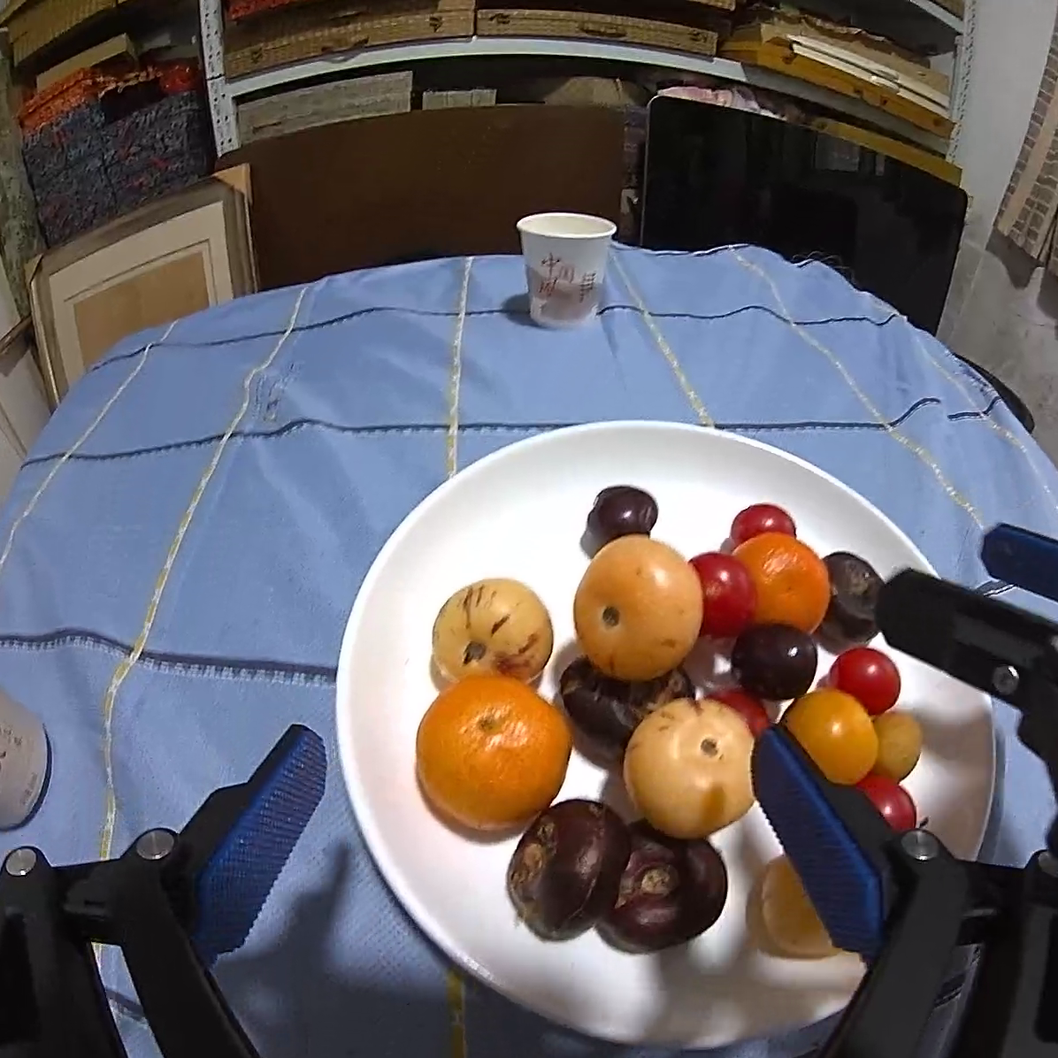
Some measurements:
Question: With depth measured from the camera, does `depth(the large round tan-orange fruit at (640, 596)) > depth(the paper cup at (562, 245))` hold?
Answer: no

Question: Suppose a leash fixed at the camera lets a toy go as far as the paper cup at (562, 245) at most. Could the toy get to the large round tan-orange fruit at (640, 596)?
Answer: yes

